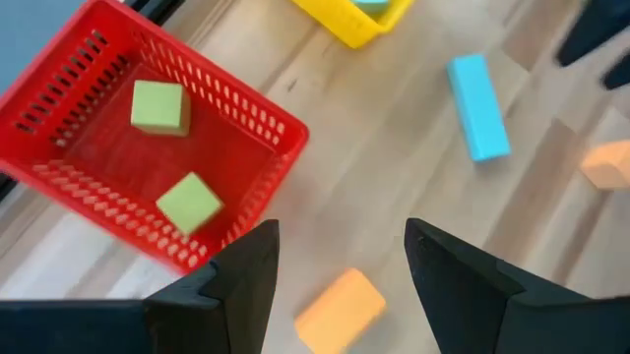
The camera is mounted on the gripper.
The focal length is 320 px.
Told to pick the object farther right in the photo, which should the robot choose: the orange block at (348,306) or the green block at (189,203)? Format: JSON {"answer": "the orange block"}
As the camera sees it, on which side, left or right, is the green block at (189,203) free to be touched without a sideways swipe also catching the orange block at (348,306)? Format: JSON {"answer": "left"}
